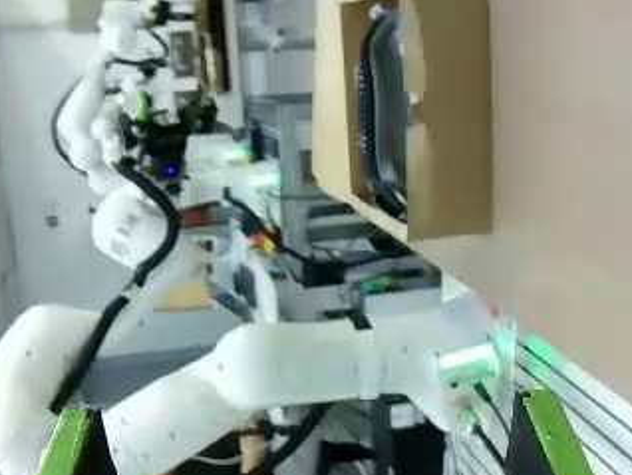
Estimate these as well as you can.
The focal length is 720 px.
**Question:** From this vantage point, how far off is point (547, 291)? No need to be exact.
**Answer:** 23 inches

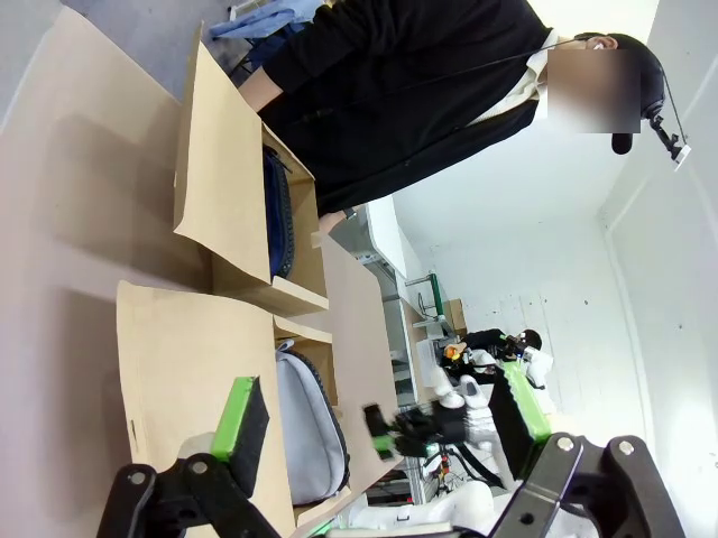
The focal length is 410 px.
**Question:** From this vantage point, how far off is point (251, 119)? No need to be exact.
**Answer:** 20 inches

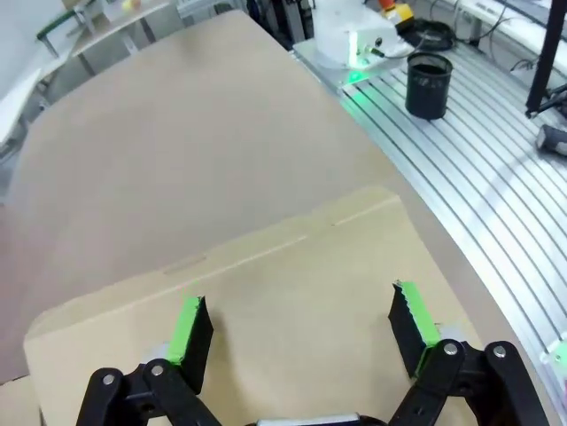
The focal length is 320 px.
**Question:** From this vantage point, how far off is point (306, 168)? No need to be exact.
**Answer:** 13 inches

